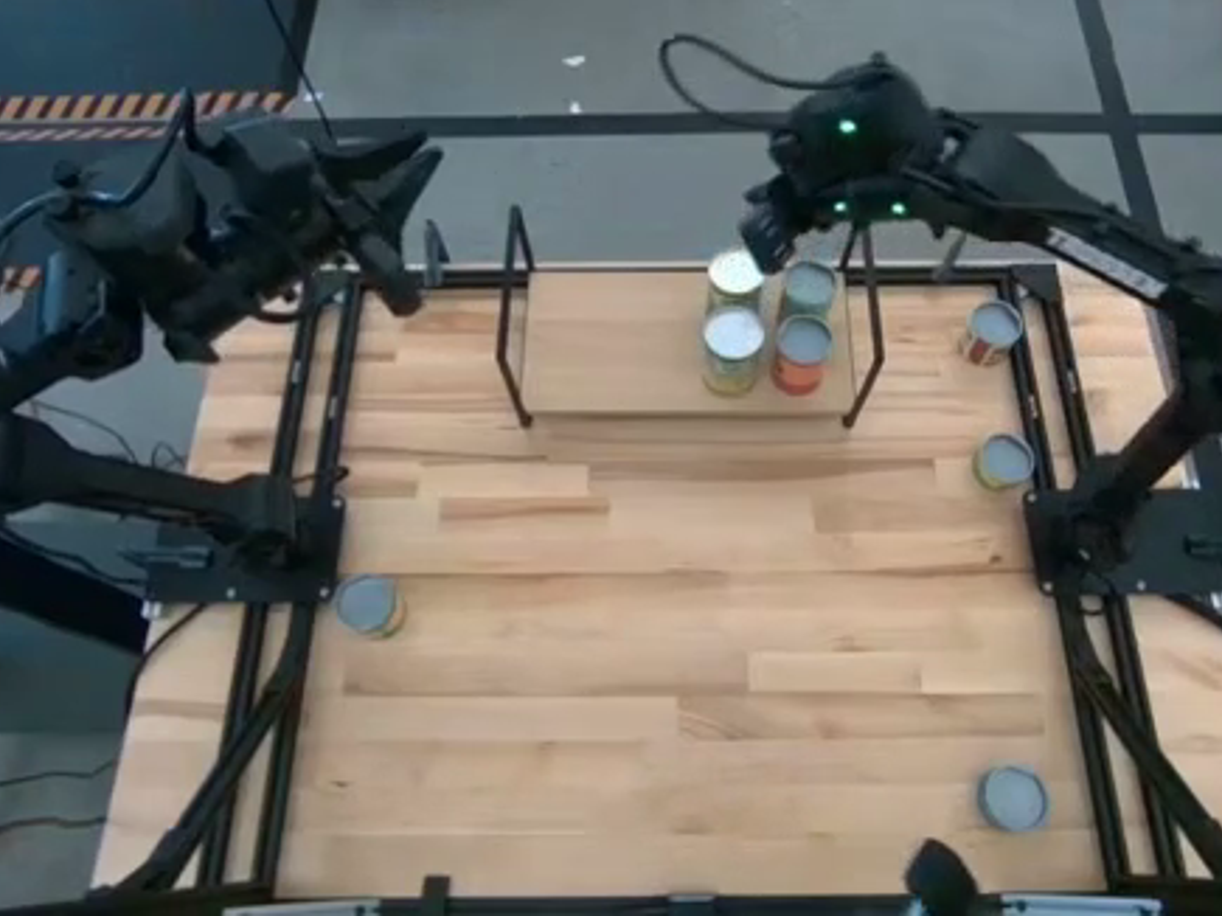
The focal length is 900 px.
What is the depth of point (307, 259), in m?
0.587
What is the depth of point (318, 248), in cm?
58.7
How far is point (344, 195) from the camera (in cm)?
63.1
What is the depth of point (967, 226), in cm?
68.8
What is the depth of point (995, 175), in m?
0.662
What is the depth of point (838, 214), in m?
0.779
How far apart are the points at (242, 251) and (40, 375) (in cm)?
17.4
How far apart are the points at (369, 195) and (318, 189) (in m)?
0.055
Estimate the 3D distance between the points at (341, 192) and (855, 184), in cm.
40.6
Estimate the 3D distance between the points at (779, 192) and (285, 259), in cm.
43.1
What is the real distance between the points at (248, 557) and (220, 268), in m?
0.452
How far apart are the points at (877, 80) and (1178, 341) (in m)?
0.301
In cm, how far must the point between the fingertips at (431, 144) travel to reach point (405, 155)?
2.1
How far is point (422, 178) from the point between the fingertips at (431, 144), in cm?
2.8
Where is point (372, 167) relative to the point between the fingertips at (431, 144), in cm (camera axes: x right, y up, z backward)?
-4.0, -1.7, 0.5
